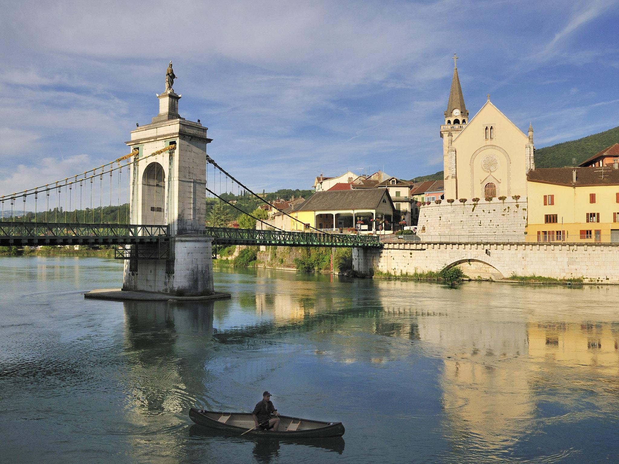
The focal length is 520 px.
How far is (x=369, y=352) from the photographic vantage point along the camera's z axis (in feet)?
69.4

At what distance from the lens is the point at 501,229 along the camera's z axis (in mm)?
54938

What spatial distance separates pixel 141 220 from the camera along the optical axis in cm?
3650

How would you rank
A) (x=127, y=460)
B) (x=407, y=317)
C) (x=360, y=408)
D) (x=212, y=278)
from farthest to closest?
(x=212, y=278) > (x=407, y=317) > (x=360, y=408) > (x=127, y=460)

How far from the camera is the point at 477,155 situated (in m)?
59.0

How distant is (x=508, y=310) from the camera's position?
31.3 metres

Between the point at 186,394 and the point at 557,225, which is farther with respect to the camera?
the point at 557,225

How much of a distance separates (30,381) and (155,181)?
22827 mm

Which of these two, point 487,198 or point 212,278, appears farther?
point 487,198

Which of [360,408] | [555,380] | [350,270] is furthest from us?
[350,270]

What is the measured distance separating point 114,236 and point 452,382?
2280 cm

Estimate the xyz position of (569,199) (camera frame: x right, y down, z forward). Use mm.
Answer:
(25043, -3132, 49969)

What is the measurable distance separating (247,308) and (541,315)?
57.6 ft

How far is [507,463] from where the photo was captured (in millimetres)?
11031

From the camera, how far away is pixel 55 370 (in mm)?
18203

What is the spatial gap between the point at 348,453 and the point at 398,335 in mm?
13331

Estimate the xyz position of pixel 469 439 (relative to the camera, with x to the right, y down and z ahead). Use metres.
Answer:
(3.80, 4.92, 12.30)

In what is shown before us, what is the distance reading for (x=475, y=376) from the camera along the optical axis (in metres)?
17.3

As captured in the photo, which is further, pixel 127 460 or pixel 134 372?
pixel 134 372

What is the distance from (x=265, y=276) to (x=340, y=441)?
4971 cm

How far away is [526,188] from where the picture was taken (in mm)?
54875

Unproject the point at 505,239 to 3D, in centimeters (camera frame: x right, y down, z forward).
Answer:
(1992, 72, 5269)

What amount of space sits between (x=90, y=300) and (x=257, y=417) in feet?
89.6
